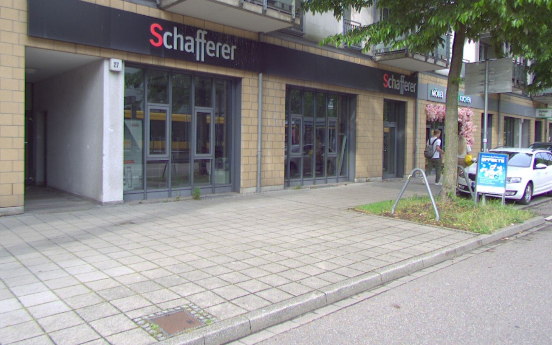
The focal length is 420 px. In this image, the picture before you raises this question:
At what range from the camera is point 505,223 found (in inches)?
324

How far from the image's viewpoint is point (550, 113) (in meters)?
29.1

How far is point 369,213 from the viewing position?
347 inches

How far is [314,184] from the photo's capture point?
44.7ft

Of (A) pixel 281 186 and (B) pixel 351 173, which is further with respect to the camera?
(B) pixel 351 173

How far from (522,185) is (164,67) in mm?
9759

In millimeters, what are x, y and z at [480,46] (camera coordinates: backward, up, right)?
(-22169, 6178, 10321)

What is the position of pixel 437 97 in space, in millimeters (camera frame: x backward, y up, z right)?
(-18720, 3119, 6901)

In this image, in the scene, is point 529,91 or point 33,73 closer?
point 33,73

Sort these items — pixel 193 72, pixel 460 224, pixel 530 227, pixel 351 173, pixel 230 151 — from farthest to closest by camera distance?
1. pixel 351 173
2. pixel 230 151
3. pixel 193 72
4. pixel 530 227
5. pixel 460 224

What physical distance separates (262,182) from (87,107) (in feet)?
16.2

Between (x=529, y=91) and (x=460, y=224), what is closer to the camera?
(x=460, y=224)

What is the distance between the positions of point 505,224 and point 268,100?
625 centimetres

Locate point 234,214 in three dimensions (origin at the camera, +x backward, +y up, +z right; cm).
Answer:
(-807, -77, -80)

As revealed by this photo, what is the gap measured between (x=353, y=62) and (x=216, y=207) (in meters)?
7.74

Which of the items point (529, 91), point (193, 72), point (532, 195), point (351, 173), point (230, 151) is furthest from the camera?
point (529, 91)

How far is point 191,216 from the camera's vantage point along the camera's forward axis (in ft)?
25.5

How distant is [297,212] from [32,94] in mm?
8869

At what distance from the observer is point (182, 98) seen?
19.4 meters

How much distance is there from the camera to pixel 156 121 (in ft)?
60.9

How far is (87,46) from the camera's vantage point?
7939mm

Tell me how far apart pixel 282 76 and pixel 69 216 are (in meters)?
6.95

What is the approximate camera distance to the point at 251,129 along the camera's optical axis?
36.9ft
